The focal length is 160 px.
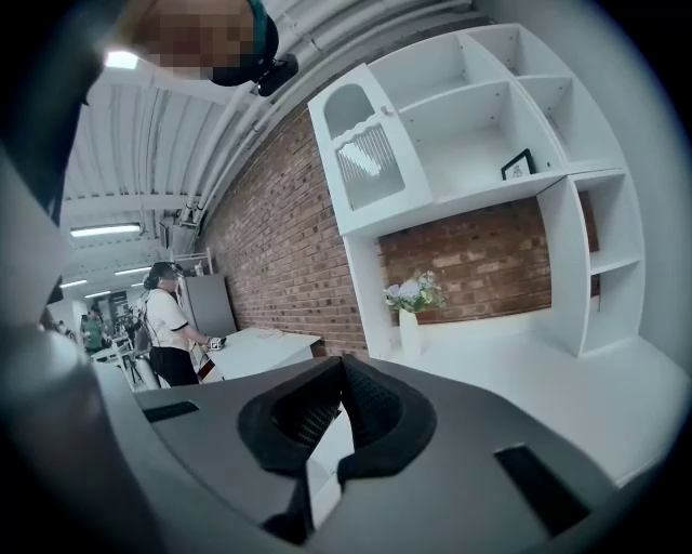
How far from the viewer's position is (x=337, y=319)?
1.001 m

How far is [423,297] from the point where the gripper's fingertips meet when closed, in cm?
49.1

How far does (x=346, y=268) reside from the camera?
918 mm

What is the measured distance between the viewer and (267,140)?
1.196 metres

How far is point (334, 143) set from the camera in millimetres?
491

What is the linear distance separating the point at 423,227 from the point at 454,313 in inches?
16.10

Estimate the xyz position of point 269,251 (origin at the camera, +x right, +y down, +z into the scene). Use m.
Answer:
(-0.622, -0.158, 1.305)

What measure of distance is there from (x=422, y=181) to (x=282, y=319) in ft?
4.498

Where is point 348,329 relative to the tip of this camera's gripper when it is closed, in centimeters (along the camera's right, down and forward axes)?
(4.0, 31.1, 85.6)

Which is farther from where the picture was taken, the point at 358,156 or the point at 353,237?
the point at 353,237

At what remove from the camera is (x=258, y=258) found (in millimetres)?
1414

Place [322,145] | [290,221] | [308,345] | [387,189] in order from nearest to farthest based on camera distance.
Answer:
[387,189], [322,145], [308,345], [290,221]

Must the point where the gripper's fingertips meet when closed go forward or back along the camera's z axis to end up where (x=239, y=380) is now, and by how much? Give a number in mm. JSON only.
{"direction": "back", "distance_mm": 45}

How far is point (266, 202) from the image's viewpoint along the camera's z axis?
126.1 centimetres

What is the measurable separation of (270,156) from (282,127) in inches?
10.88

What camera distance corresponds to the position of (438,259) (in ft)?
2.130

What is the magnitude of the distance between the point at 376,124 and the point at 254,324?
1.966m

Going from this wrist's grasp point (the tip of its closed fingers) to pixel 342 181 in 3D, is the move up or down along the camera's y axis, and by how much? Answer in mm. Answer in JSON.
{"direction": "up", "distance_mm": 346}

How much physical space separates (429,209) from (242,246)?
5.781 ft

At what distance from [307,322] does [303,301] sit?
0.167m

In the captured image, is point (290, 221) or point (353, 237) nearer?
point (353, 237)

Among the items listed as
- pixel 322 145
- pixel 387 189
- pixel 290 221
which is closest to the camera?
pixel 387 189

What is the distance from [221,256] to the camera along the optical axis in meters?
2.015

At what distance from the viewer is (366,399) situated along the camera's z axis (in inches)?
2.86

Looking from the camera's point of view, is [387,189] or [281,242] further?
[281,242]

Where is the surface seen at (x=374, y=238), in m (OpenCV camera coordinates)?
(0.148, -0.150, 0.754)

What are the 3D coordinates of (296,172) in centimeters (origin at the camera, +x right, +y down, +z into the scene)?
(-32.9, -69.3, 103.2)
